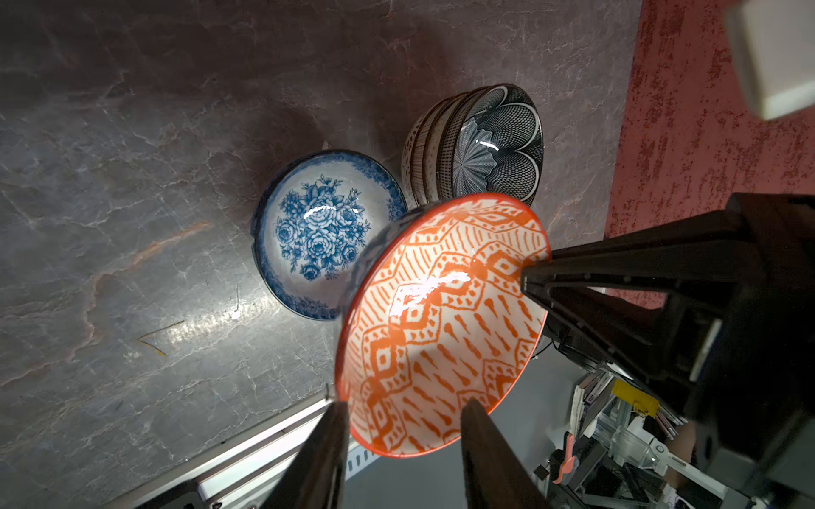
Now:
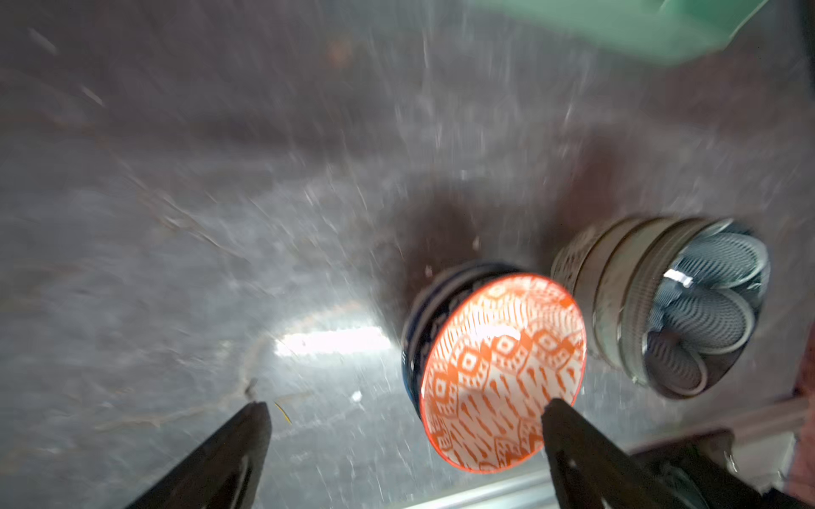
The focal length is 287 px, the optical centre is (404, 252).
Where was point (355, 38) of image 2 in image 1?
out of view
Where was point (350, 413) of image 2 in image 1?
[233, 332]
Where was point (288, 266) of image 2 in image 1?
[104, 193]
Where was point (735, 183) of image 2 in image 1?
[548, 73]
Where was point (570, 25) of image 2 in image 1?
out of view
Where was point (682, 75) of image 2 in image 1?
out of view
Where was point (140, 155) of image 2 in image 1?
out of view
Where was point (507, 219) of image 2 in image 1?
[352, 119]
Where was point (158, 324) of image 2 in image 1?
out of view
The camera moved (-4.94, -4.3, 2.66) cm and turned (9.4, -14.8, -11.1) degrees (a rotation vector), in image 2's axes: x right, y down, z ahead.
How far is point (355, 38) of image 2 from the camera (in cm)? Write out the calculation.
Same point in image 1: out of view, so can't triangulate
Depth ≈ 19.5 cm
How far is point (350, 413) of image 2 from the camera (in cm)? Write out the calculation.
Same point in image 1: (233, 332)
Lens distortion: small, but non-square pixels can throw off triangulation
Depth ≈ 24.1 cm
